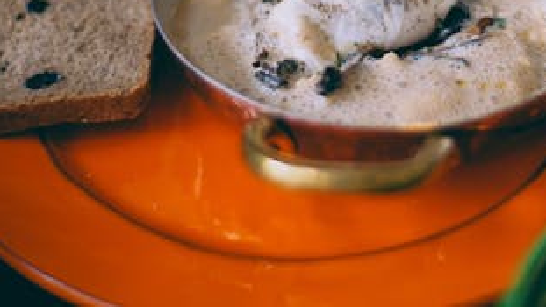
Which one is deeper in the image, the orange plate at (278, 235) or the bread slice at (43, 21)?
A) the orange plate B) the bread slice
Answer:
B)
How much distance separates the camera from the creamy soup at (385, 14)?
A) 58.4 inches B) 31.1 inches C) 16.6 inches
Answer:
C)
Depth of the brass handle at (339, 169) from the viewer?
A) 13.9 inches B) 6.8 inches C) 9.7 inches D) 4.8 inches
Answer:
A)
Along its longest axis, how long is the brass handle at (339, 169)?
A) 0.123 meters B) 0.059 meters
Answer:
B)
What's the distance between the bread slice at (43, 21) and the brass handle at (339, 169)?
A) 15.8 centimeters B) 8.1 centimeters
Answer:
A)
